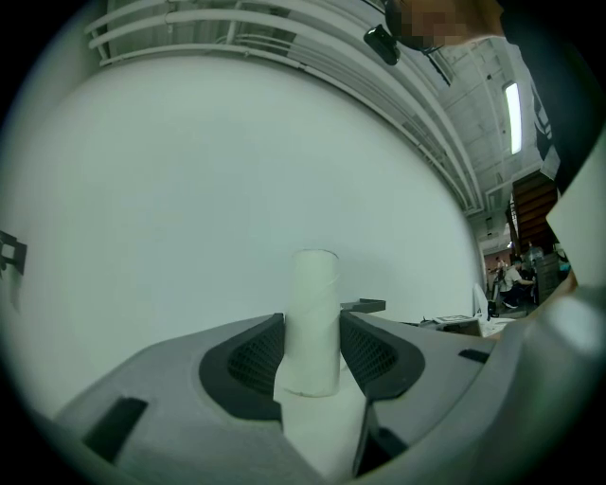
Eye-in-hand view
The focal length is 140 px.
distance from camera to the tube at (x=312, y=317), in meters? approx. 0.105 m
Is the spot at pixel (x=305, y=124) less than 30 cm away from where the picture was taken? no
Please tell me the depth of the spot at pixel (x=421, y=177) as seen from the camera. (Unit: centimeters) approx. 107.2 cm
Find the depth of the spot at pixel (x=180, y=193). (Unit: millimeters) approx. 266 mm
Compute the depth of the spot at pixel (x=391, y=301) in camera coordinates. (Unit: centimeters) approx. 44.5 cm
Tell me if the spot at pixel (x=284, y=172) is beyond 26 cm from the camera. yes
